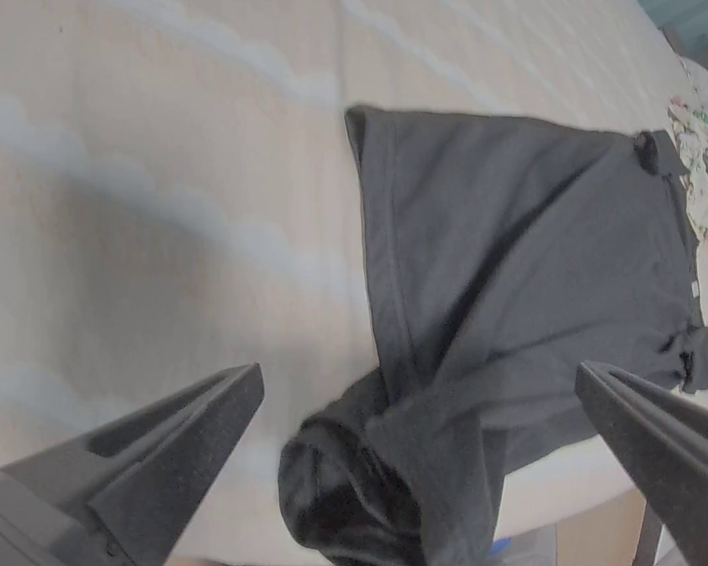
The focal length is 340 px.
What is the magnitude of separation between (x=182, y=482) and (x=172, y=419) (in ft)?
0.045

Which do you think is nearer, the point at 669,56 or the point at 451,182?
the point at 451,182

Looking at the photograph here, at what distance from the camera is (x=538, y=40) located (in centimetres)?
25.1

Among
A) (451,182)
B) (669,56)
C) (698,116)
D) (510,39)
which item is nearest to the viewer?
(451,182)

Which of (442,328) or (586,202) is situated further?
(586,202)

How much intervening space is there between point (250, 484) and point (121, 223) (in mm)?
104

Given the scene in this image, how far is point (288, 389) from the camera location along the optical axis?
0.444ft

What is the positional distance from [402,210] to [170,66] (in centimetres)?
12.3

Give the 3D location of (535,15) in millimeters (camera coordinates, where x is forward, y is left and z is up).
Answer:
(260, -189, 281)

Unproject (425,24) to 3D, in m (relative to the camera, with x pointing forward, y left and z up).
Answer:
(0.186, -0.044, 0.173)

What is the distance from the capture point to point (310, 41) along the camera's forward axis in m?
0.147

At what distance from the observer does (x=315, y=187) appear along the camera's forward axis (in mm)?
146

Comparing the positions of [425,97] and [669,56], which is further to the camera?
[669,56]

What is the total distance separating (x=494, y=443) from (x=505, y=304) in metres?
0.073

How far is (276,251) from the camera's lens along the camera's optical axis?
0.137m

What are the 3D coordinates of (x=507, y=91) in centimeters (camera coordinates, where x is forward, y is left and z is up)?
(21.5, -11.4, 14.2)

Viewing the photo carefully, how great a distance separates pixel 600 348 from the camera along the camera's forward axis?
0.213 metres

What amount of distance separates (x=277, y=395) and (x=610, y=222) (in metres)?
0.299

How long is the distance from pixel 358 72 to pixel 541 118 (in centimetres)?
16.6

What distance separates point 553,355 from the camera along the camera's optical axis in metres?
0.185

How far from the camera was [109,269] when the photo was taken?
110 mm

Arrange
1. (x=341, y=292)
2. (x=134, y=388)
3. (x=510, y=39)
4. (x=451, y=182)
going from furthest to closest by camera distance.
1. (x=510, y=39)
2. (x=451, y=182)
3. (x=341, y=292)
4. (x=134, y=388)

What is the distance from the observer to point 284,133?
141mm
